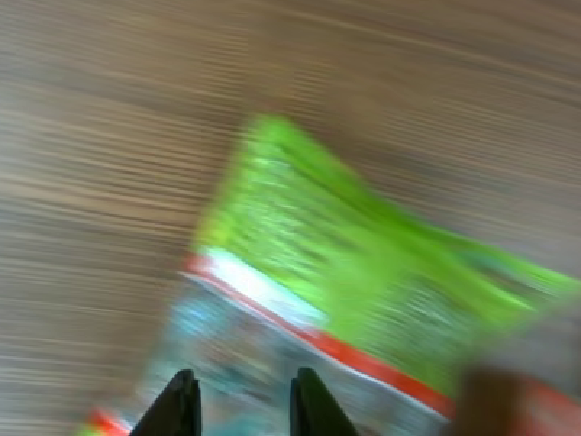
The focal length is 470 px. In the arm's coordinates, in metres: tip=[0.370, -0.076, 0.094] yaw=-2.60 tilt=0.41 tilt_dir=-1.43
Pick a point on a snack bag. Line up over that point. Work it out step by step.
Snack bag: at (332, 287)
Going straight down, the gripper lands at: (204, 287)
Error right in the image ~ 0.058 m
Error up in the image ~ -0.001 m
Image right, in the arm's axes = (cos(yaw), sin(yaw)) = (cos(-2.60), sin(-2.60)) = (-0.857, -0.516)
Image up, in the arm's axes = (-sin(yaw), cos(yaw)) = (0.516, -0.857)
Move = error right * image right + error up * image up = 0.058 * (-0.857, -0.516) + (-0.001) * (0.516, -0.857) = (-0.050, -0.029) m
Goal = tip + move = (0.370, -0.076) + (-0.050, -0.029) = (0.320, -0.105) m
Distance to move = sqrt((-0.050)**2 + (-0.029)**2) = 0.058 m
Lined up already (within 0.02 m)? 0.058 >= 0.02, so no
